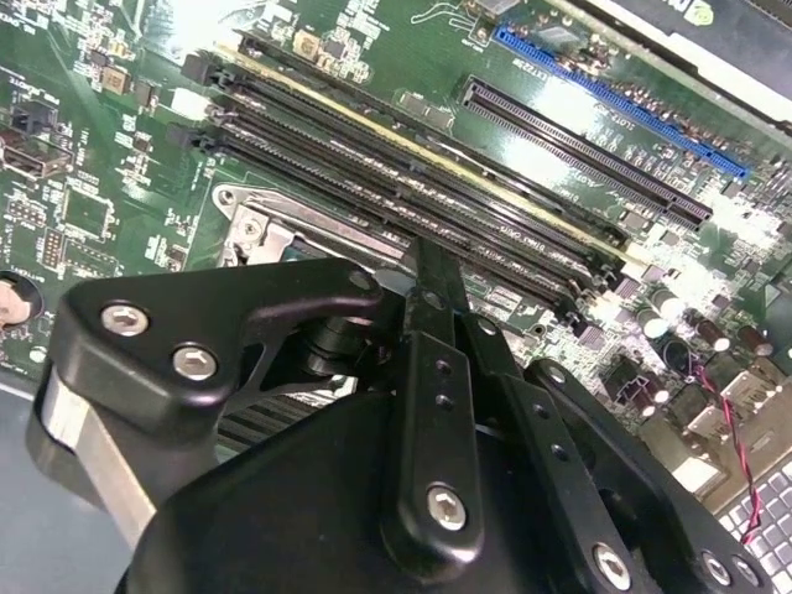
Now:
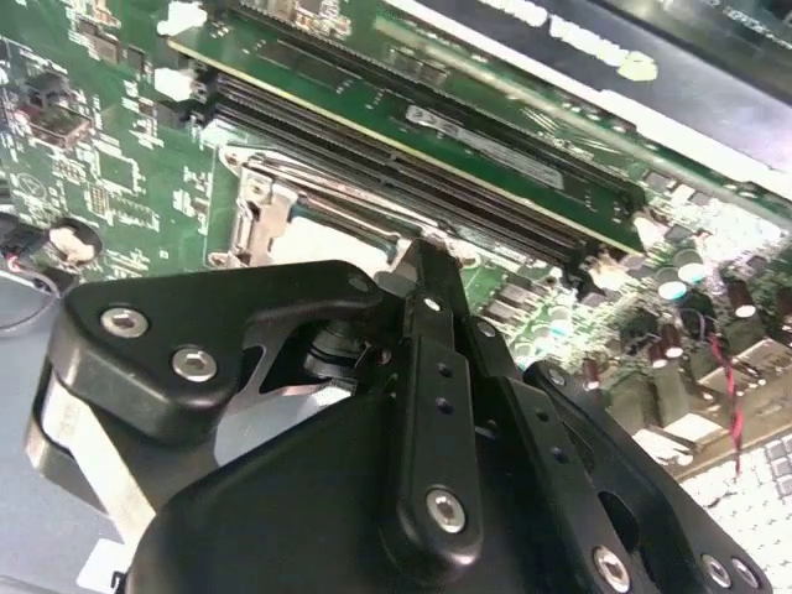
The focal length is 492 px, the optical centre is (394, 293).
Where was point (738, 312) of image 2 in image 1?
[716, 347]
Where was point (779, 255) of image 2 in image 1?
[737, 293]
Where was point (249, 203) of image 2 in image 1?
[237, 247]
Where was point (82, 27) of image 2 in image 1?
[91, 58]
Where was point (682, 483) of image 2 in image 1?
hidden
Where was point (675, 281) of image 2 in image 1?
[657, 318]
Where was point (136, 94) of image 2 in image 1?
[133, 129]
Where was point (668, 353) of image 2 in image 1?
[656, 398]
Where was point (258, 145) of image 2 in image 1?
[256, 185]
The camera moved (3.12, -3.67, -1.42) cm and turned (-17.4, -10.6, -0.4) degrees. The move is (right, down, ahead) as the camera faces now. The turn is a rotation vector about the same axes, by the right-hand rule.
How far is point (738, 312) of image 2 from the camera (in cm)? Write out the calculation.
Match in image 1: (716, 347)
Lens distortion: small
With the camera's turn undone = (716, 347) rotated by (17.4, 10.6, 0.4) degrees = (872, 195)
Parallax in x = 872 − 738 = 134 px
Pixels from centre = 872 − 394 = 478 px
Depth = (focal length × move right − pixels from centre × move ahead) ÷ parallax = (492 × 3.12 − 478 × (-1.42)) ÷ 134 = (1535.04 − (-678.76)) ÷ 134 = 2213.8 ÷ 134 = 16.5 cm
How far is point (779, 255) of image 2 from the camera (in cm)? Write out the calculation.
Match in image 1: (737, 293)
Lens distortion: small
With the camera's turn undone = (737, 293) rotated by (17.4, 10.6, 0.4) degrees = (920, 128)
Parallax in x = 920 − 779 = 141 px
Pixels from centre = 920 − 394 = 526 px
Depth = (focal length × move right − pixels from centre × move ahead) ÷ parallax = (492 × 3.12 − 526 × (-1.42)) ÷ 141 = (1535.04 − (-746.92)) ÷ 141 = 2281.96 ÷ 141 = 16.2 cm
